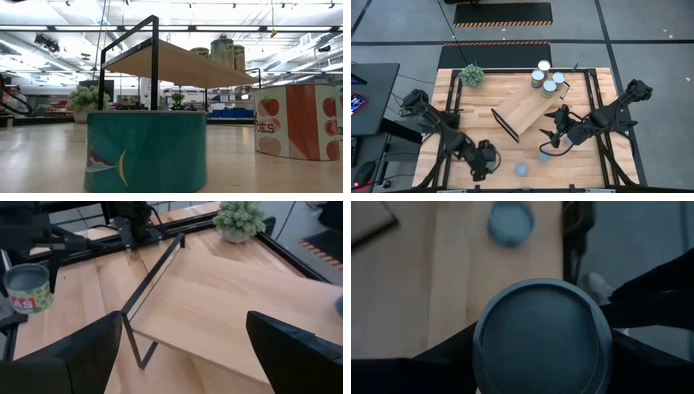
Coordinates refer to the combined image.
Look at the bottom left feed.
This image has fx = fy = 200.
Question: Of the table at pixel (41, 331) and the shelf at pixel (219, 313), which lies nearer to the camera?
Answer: The nearer one is the shelf.

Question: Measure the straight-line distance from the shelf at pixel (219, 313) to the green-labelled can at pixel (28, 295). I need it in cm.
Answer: About 29.8 centimeters, straight-line.

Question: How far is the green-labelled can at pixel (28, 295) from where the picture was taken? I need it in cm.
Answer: That's 31.2 centimeters.

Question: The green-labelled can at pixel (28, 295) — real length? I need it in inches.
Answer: It's 3.3 inches long.

